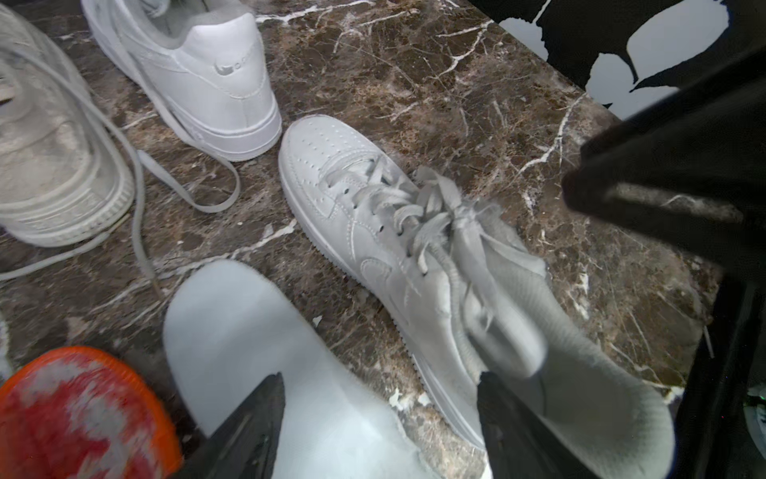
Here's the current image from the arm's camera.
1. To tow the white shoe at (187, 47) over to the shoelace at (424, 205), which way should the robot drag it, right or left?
Right.
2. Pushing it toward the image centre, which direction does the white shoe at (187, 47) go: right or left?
Right.
